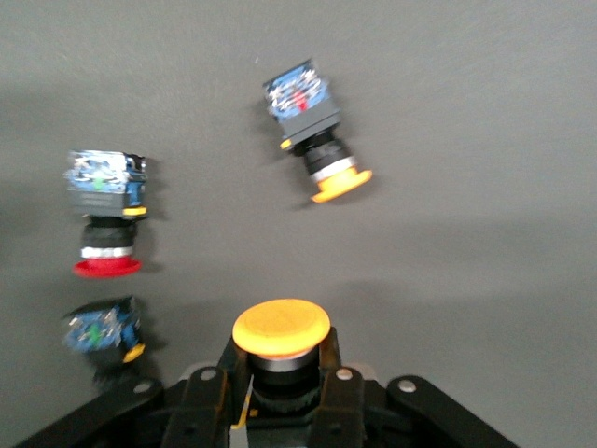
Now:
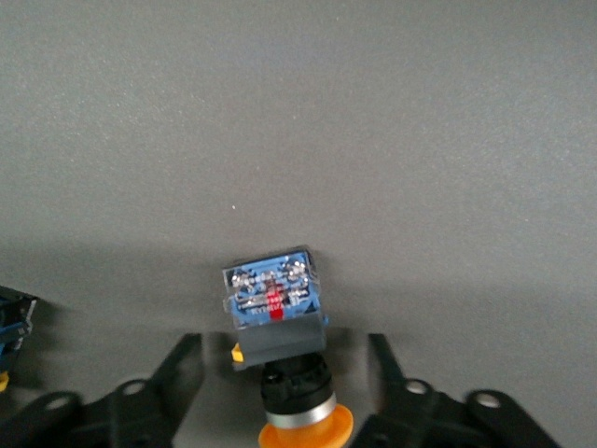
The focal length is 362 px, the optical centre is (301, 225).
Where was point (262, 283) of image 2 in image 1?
[290, 88]
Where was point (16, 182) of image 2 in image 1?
[109, 81]
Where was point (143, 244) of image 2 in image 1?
[203, 100]
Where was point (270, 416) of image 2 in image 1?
[313, 176]
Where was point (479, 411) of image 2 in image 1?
on the gripper
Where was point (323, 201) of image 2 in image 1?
[315, 38]
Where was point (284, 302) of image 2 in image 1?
[306, 97]
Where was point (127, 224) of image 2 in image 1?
[189, 90]
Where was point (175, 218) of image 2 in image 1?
[220, 77]
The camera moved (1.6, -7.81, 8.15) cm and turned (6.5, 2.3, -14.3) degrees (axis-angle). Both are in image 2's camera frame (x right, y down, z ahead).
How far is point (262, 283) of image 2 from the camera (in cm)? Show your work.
Same point in image 1: (290, 88)
Lens distortion: small
Without the rotation = (290, 88) rotated by (-6.5, -2.3, 14.3) degrees = (304, 132)
Parallax in y = 132 - 283 = -151 px
Pixels from centre = 132 - 225 = -93 px
Depth = (focal length × move down - pixels from centre × move ahead) / parallax = (362 × (-7.81) - (-93) × 8.15) / (-151) = (-2827.22 - (-757.95)) / (-151) = -2069.27 / (-151) = 13.7 cm
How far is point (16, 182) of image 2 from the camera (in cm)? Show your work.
Same point in image 1: (109, 81)
Lens distortion: small
Without the rotation = (109, 81) rotated by (-6.5, -2.3, 14.3) degrees = (135, 81)
Parallax in x = 135 - 16 = 119 px
Pixels from centre = 135 - 301 = -166 px
Depth = (focal length × move right - pixels from centre × move ahead) / parallax = (362 × 1.6 - (-166) × 8.15) / 119 = (579.2 - (-1352.9)) / 119 = 1932.1 / 119 = 16.2 cm
